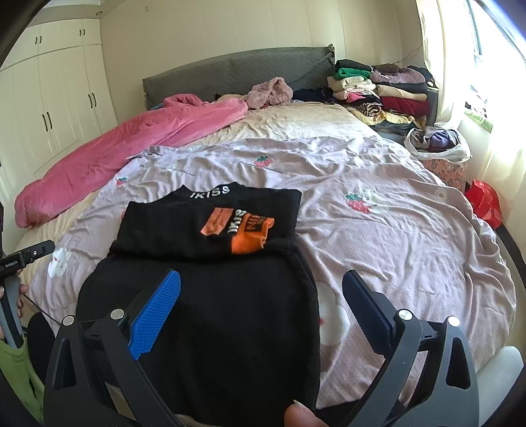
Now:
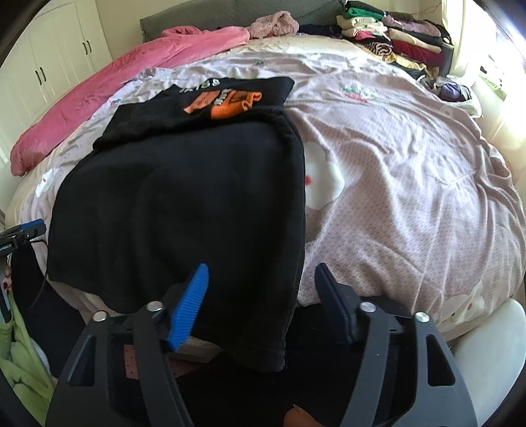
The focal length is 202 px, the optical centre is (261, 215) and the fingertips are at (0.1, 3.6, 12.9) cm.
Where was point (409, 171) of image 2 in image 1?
[403, 296]
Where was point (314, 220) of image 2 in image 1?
[326, 354]
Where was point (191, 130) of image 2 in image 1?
[212, 262]
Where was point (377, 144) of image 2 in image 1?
[378, 274]
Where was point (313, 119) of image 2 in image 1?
[323, 256]
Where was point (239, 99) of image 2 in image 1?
[255, 228]
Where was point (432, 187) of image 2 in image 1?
[422, 303]
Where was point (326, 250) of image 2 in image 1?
[334, 374]
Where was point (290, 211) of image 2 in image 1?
[310, 357]
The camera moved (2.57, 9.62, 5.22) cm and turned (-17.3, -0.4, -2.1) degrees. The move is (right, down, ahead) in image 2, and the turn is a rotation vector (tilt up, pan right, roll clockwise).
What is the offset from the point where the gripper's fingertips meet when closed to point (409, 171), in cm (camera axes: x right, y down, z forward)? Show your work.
Same point in image 1: (403, 296)
Lens distortion: too large to triangulate
Estimated depth ≈ 17.6 cm
Right of the camera ≈ 16.4 cm
Down from the camera ≈ -4.9 cm
From the fingertips = (right, down, depth) - fingertips = (16.4, -4.9, 17.6) - (0.1, 3.6, 12.9) = (16.3, -8.5, 4.7) cm
Between the fingers? no
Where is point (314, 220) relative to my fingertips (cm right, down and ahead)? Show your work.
Same point in image 1: (326, 354)
Lens distortion: too large to triangulate
Estimated depth ≈ 16.4 cm
Right of the camera = (x - centre x) · depth / focal length = (314 - 261) · 16.4 / 202 = 4.3 cm
Down from the camera = (y - centre y) · depth / focal length = (220 - 215) · 16.4 / 202 = 0.4 cm
From the fingertips = (right, down, depth) - fingertips = (4.3, 0.4, 16.4) - (0.1, 3.6, 12.9) = (4.2, -3.2, 3.5) cm
Between the fingers? no
